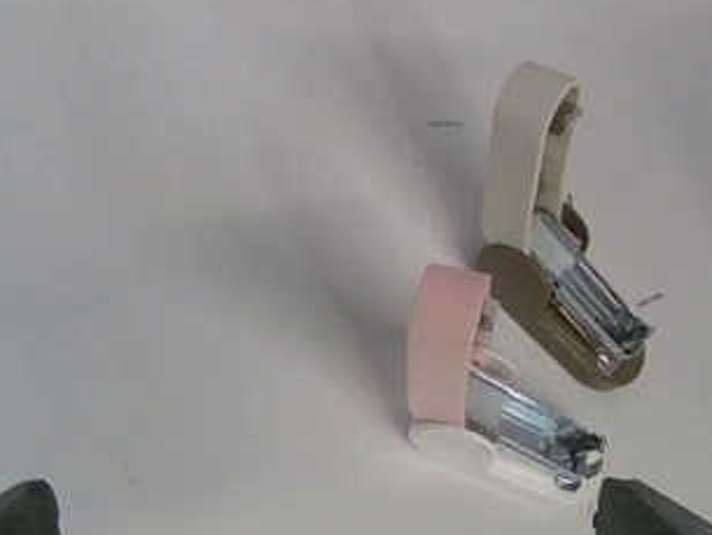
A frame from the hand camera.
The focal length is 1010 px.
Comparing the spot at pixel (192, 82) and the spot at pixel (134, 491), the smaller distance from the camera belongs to the spot at pixel (134, 491).
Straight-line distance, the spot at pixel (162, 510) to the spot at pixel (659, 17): 26.5 cm.
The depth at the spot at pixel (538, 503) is 30.1 cm.
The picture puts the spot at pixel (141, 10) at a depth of 30.2 cm.
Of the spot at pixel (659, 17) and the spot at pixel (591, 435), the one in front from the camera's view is the spot at pixel (591, 435).
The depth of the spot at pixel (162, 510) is 25.4 cm.
